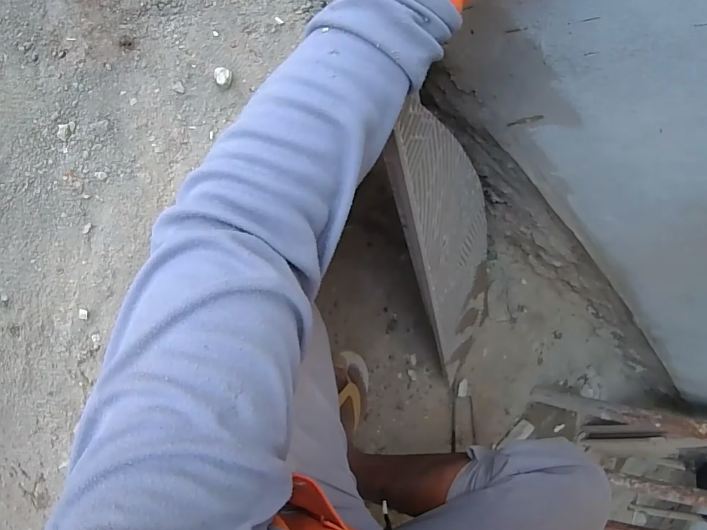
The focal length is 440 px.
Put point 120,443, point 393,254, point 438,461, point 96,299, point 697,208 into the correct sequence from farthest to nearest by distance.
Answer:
1. point 393,254
2. point 438,461
3. point 697,208
4. point 96,299
5. point 120,443

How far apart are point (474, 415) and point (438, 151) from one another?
2.348 feet

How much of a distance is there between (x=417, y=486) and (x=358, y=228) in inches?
16.27

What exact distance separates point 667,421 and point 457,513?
2.015 ft

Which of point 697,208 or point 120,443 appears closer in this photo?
point 120,443

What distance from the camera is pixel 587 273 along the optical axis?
792mm

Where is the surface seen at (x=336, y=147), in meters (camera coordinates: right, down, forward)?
(-0.010, -0.063, 0.231)

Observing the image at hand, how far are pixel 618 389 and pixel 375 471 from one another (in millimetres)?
1146

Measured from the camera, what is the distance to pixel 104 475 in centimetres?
13.3

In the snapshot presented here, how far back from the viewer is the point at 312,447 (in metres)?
0.397

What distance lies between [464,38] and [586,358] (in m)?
1.099

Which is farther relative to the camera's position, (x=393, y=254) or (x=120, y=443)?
(x=393, y=254)

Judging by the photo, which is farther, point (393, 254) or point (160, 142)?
point (393, 254)

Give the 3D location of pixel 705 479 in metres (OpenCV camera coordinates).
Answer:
(1.476, 0.924, 1.265)

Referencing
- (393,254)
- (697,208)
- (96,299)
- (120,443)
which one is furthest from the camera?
(393,254)

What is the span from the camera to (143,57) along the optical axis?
0.243 m

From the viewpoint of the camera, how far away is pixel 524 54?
0.361 m

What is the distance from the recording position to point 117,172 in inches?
9.73

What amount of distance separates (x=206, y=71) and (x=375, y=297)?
0.554 meters

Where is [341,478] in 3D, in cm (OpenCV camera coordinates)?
(-1.5, 21.5, 40.9)

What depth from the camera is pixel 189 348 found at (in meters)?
0.180

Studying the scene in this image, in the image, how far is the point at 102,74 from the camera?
0.229 metres

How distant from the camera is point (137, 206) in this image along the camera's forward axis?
256 millimetres
